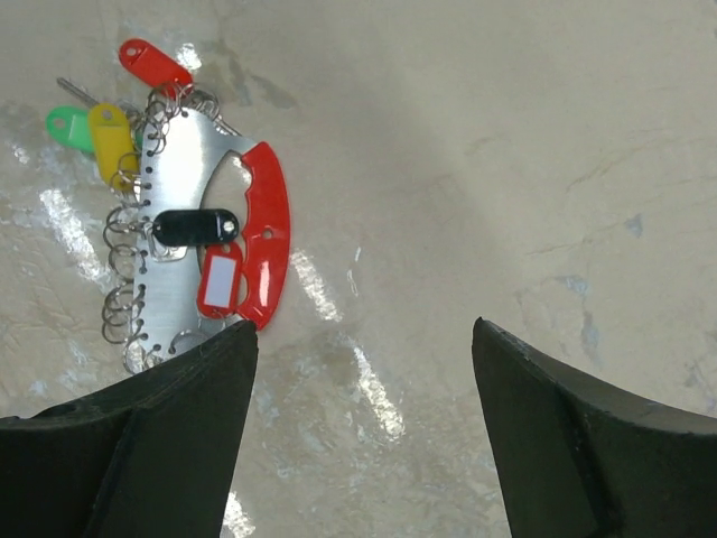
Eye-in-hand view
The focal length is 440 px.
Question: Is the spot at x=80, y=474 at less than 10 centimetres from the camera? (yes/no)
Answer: Yes.

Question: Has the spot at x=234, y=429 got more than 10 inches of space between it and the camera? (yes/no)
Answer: No.

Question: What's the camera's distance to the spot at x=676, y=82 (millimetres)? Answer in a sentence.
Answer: The camera sees the spot at x=676, y=82 at a depth of 351 millimetres.

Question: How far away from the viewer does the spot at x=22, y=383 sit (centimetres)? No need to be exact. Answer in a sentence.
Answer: From where the picture was taken, the spot at x=22, y=383 is about 25 centimetres away.

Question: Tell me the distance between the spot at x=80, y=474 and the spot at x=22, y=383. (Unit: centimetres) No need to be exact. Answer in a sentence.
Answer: distance from the spot at x=80, y=474 to the spot at x=22, y=383 is roughly 25 centimetres

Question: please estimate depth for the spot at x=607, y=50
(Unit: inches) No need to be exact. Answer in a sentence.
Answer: The estimated depth of the spot at x=607, y=50 from the camera is 13 inches.

